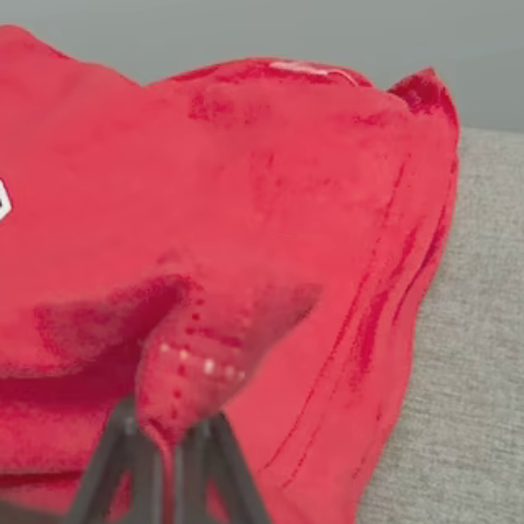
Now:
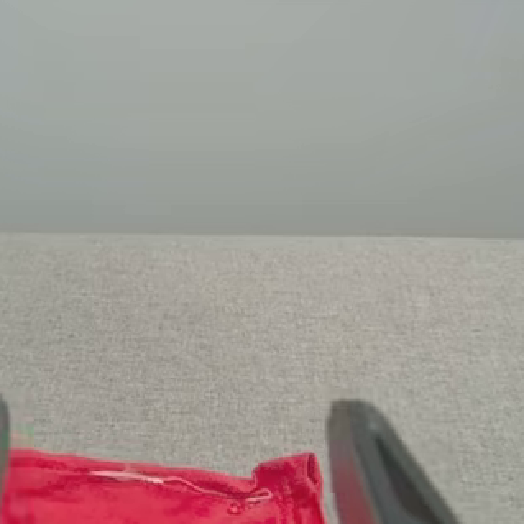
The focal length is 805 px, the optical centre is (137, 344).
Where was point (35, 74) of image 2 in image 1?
out of view
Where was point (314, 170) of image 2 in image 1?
out of view
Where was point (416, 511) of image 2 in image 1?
on the gripper
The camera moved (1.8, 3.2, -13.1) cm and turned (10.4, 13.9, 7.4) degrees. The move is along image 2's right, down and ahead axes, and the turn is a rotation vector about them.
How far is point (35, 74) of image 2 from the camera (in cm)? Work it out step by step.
Same point in image 1: out of view, so can't triangulate
Estimated depth ≈ 63.4 cm
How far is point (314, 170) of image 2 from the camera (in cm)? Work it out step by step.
Same point in image 1: out of view, so can't triangulate
Estimated depth ≈ 65.5 cm
